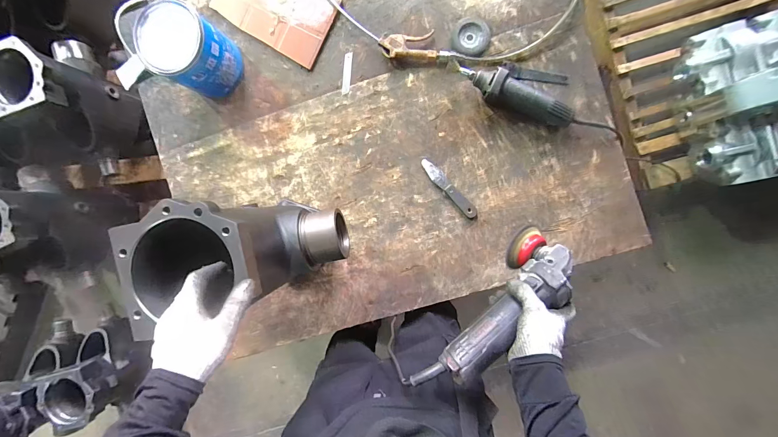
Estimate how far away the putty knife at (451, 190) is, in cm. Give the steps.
Opposite edges: (421, 159), (475, 218)
True size across the line of sight ≈ 19.5 cm
Size in the image = sqrt((475 - 421)^2 + (218 - 159)^2) = 80 px
Focal length ≈ 330 px
Depth = focal length * true size / size in the image = 330 * 19.5 / 80 = 80.4 cm
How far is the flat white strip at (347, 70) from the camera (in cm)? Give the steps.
Opposite edges: (348, 52), (345, 94)
True size across the line of sight ≈ 10.5 cm
Size in the image = sqrt((348 - 345)^2 + (94 - 52)^2) = 42 px
Depth = focal length * true size / size in the image = 330 * 10.5 / 42 = 82.5 cm
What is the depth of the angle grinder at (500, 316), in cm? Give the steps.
Opposite edges: (537, 228), (413, 386)
True size across the line of sight ≈ 30.4 cm
Size in the image = sqrt((537 - 413)^2 + (386 - 228)^2) = 201 px
Depth = focal length * true size / size in the image = 330 * 30.4 / 201 = 49.9 cm
